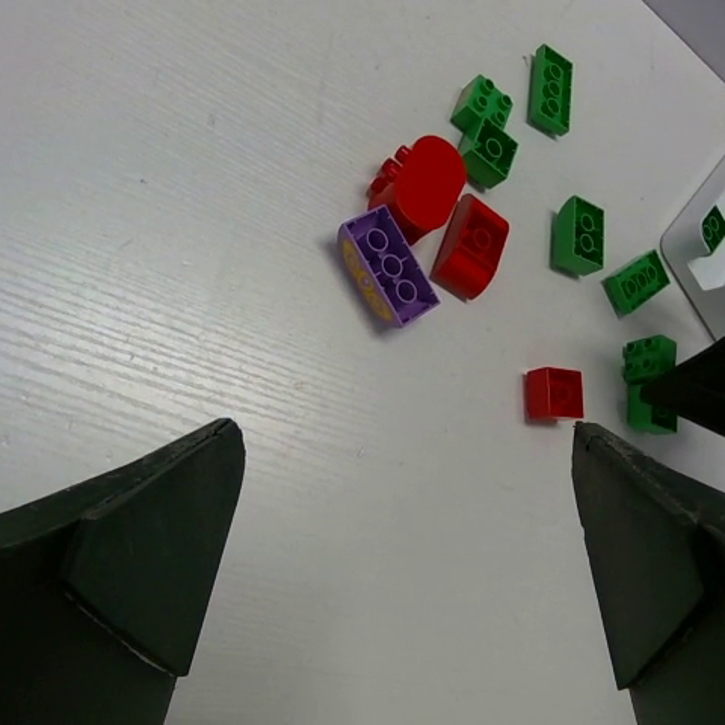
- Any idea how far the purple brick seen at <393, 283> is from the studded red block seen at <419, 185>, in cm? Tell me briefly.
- 5.7 cm or so.
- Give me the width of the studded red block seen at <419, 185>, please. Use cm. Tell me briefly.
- 4.6 cm, roughly.
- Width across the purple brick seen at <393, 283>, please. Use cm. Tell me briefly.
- Around 3.6 cm, I'd say.
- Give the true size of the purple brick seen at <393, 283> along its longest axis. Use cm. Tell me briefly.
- About 6.3 cm.
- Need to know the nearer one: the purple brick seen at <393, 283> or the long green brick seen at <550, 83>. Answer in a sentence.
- The purple brick sits closer.
